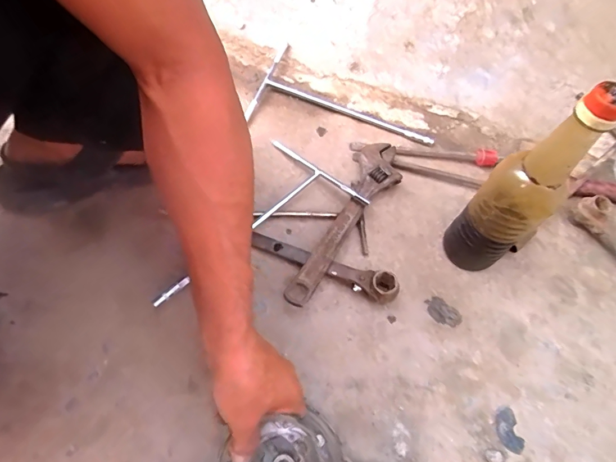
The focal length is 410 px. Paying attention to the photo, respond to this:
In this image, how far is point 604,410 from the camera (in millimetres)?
491

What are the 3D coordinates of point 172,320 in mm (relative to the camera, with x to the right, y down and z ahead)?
(-165, 109, 498)

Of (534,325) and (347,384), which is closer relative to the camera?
(347,384)

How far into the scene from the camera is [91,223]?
1.795ft

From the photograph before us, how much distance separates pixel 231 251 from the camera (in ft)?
1.130

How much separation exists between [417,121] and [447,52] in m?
0.139

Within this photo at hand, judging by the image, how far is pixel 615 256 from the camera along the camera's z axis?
586 mm

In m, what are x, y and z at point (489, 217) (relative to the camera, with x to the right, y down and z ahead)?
(0.206, -0.015, 0.462)

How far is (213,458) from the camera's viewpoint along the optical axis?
1.435ft

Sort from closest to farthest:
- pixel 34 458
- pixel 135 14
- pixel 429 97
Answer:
pixel 135 14 → pixel 34 458 → pixel 429 97

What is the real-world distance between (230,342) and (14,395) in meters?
0.296

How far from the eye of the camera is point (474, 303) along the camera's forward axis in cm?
53.6

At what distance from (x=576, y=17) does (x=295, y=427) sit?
79.9 cm

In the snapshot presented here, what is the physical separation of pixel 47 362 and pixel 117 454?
0.448 ft

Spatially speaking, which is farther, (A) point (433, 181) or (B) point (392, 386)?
(A) point (433, 181)

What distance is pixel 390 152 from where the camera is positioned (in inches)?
24.21

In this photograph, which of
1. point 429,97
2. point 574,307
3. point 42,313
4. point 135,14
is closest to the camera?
point 135,14

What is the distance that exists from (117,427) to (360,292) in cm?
32.3

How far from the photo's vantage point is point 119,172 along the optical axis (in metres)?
0.545

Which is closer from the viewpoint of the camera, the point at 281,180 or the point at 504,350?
the point at 504,350

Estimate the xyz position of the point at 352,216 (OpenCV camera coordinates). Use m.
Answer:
(0.061, -0.020, 0.560)

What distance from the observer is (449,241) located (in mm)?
554

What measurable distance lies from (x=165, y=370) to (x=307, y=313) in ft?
0.598
